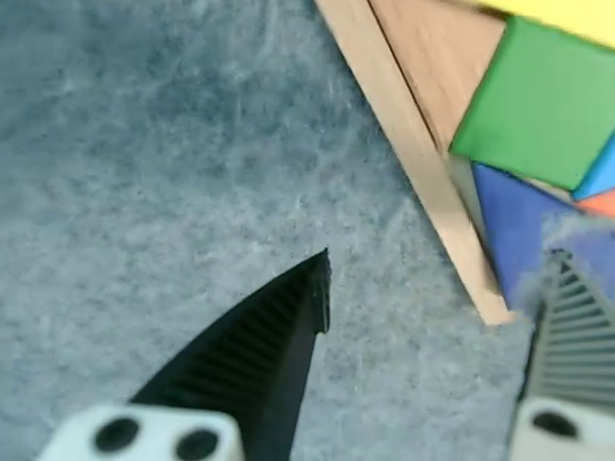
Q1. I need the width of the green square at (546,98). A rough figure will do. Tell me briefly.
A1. Around 3 cm, I'd say.

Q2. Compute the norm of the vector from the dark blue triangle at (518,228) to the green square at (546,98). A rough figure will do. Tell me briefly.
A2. Around 3 cm.

